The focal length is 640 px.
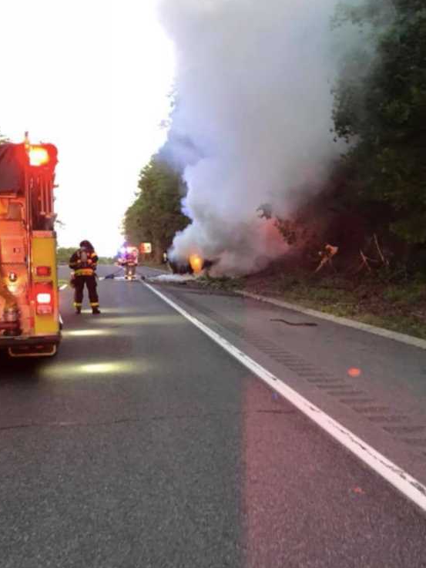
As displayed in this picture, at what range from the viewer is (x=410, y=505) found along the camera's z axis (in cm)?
383

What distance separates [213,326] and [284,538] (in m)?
9.63

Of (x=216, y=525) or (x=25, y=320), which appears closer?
(x=216, y=525)

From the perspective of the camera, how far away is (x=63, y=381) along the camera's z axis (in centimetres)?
749

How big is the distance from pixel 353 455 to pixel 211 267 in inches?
1184

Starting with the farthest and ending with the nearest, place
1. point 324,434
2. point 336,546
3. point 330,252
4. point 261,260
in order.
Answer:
1. point 261,260
2. point 330,252
3. point 324,434
4. point 336,546

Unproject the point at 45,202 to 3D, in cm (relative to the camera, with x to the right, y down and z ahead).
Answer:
(-213, -103, 811)

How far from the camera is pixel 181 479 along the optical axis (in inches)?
168

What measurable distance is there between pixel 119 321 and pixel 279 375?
6594 mm

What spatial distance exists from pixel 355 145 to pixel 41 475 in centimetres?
1601

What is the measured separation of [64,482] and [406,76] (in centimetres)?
1122

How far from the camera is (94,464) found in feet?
15.0

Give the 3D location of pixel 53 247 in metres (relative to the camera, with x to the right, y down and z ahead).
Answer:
(-1.91, -0.44, 7.69)

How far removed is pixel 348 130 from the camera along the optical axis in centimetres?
1595

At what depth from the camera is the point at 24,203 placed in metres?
7.54

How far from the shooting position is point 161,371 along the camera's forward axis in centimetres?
806

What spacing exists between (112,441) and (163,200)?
44173mm

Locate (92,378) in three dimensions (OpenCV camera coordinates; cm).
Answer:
(-143, 112, 767)

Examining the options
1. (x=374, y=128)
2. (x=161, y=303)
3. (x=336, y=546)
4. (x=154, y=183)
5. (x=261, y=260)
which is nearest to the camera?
(x=336, y=546)

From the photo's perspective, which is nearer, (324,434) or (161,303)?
(324,434)

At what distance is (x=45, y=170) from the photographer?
795cm

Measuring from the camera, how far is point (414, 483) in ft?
13.7
